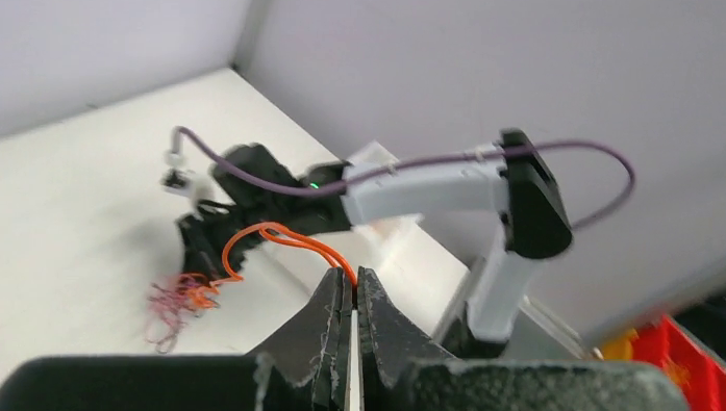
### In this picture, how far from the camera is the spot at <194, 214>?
Approx. 57.3 centimetres

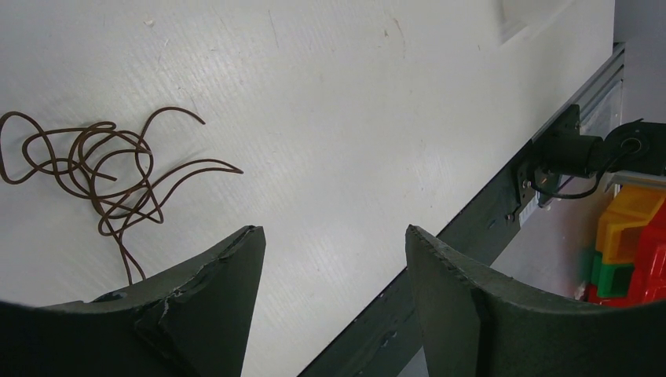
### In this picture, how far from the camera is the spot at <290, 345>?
Approx. 31.1 centimetres

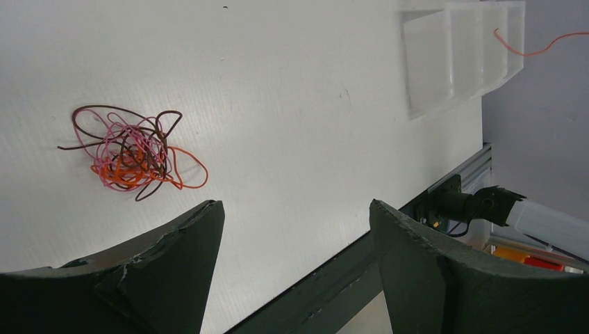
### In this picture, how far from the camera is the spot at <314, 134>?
Approx. 41.1 centimetres

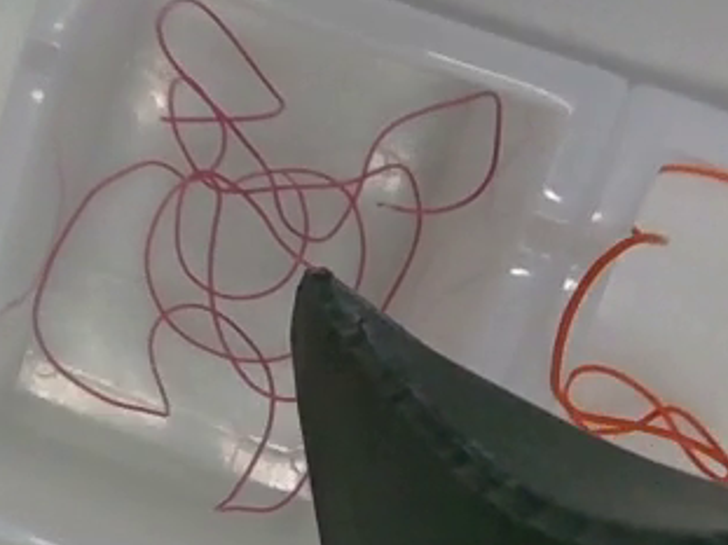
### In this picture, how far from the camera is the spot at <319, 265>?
Approx. 29.3 centimetres

